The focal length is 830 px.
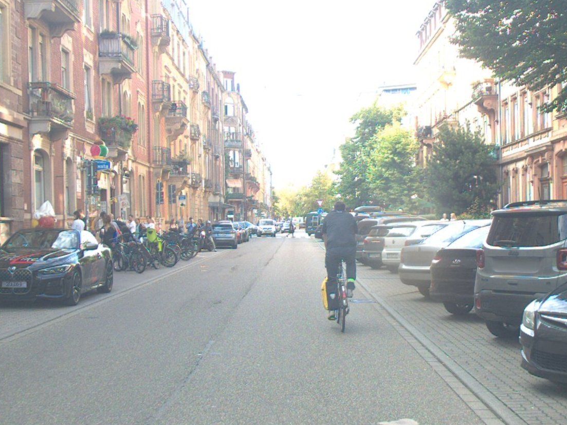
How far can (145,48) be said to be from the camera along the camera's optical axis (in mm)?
45650

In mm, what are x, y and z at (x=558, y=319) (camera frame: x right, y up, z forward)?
(2373, -881, 7081)

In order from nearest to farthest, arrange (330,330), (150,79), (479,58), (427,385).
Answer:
(427,385)
(330,330)
(479,58)
(150,79)

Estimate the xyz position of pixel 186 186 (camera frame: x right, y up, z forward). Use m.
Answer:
(-6.23, 1.58, 53.98)

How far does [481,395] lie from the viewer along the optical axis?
7.36 meters

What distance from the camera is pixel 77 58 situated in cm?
3169

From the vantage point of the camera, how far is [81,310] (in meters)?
14.7

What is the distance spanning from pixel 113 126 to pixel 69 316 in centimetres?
2175

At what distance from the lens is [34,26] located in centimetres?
2639

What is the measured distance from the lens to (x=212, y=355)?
9763mm

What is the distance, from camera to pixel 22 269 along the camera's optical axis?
1459cm

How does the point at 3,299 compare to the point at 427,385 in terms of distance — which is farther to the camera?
the point at 3,299

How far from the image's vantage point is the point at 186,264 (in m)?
30.6

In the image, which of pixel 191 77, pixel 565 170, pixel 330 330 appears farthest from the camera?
pixel 191 77

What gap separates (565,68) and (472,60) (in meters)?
1.85

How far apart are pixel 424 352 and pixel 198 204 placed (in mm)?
58405

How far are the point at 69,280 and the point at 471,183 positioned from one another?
113 ft

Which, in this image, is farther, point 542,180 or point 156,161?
point 156,161

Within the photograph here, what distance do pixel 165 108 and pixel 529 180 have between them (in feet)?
69.1

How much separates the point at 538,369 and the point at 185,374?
3518mm

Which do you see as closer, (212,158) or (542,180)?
(542,180)

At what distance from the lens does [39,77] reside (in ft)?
88.2

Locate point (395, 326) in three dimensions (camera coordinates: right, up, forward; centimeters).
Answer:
(170, -165, 1257)
